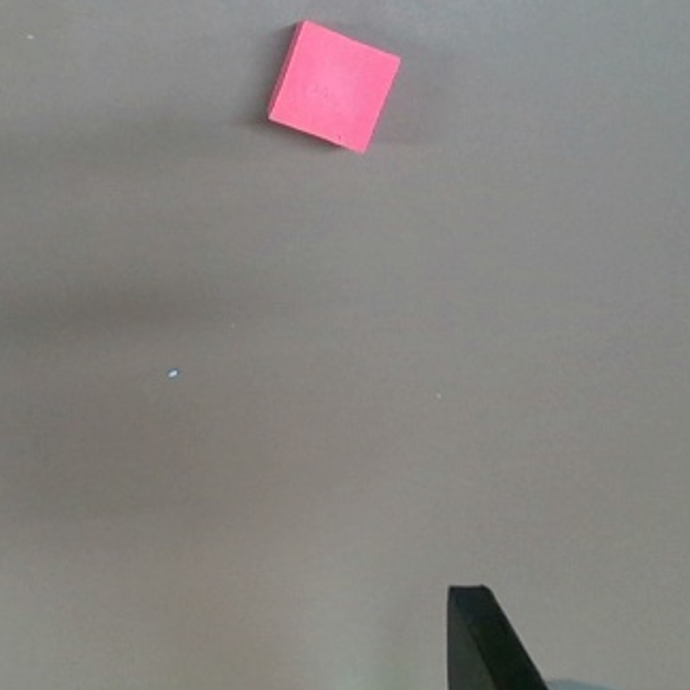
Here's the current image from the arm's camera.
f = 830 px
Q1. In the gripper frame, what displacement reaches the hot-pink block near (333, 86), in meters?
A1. right by 0.06, then up by 0.15, then forward by 0.34

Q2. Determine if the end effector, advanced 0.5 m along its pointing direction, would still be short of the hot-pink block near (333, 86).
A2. No

